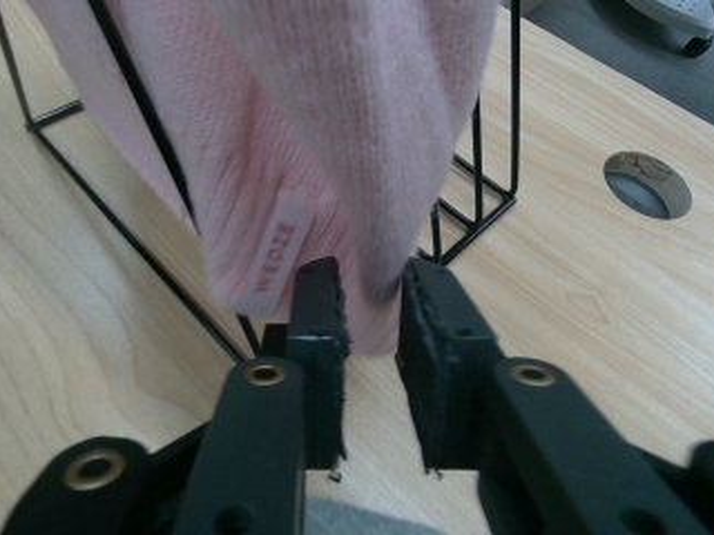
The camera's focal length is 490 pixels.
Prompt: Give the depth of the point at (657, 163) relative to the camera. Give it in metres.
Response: 0.29

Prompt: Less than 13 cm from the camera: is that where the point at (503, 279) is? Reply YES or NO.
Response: NO

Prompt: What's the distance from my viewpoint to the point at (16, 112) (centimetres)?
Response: 24

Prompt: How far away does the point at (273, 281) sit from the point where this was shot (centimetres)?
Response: 14

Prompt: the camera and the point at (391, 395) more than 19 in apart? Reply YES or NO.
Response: NO

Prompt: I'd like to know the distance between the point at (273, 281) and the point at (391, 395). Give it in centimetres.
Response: 8

